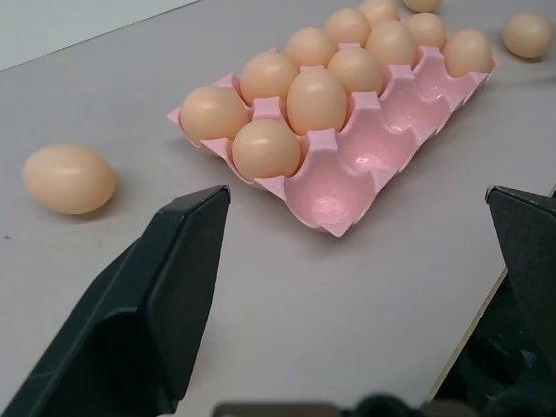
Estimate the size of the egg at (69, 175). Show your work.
True size ≈ 3.6 cm
Edge pixels: (69, 146), (69, 213)
Size in the image = 213 - 146 = 67 px
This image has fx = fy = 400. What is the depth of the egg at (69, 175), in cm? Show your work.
Depth = focal length · true size / size in the image = 400 · 3.6 / 67 = 21.5 cm
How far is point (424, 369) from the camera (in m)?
0.175
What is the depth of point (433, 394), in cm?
16.8
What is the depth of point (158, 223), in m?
0.075
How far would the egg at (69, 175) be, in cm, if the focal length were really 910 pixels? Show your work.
Depth = focal length · true size / size in the image = 910 · 3.6 / 67 = 48.9 cm
